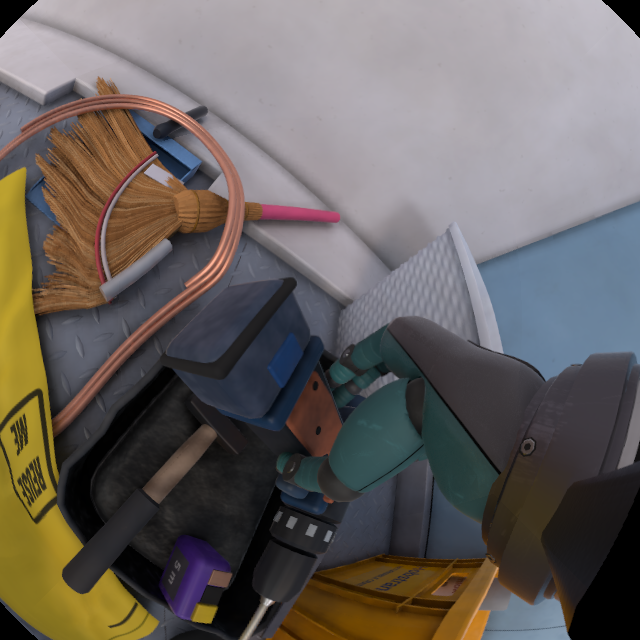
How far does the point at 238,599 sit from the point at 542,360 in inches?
26.81

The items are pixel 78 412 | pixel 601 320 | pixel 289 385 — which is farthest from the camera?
pixel 601 320

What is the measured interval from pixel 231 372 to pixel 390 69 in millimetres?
515

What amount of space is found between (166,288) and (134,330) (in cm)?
6.8

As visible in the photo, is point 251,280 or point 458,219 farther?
point 458,219

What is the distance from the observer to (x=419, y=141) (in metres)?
0.40

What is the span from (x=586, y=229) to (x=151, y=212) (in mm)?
950

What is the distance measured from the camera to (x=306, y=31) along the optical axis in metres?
0.23

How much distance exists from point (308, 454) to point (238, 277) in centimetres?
29.5

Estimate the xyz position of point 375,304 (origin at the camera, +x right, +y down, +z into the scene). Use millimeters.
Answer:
(96, -27, 436)

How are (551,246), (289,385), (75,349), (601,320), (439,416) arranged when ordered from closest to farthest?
(439,416) → (289,385) → (75,349) → (601,320) → (551,246)

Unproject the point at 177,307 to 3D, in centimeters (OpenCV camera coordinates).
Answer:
(-15.9, -1.4, 25.6)

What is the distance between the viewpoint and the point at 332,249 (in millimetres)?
526

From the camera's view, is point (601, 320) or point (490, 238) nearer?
point (601, 320)

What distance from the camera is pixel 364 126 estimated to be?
1.283ft

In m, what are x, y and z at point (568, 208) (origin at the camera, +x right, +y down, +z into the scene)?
(0.648, -0.291, 0.398)

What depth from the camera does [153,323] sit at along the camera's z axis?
0.24 m

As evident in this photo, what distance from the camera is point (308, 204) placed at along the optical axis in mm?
512

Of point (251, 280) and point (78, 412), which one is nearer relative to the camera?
point (78, 412)

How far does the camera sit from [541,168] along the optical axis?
1.150 ft

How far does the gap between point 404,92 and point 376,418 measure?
1.698 ft

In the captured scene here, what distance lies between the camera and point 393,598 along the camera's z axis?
7.04 inches

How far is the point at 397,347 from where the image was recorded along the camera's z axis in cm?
10.4
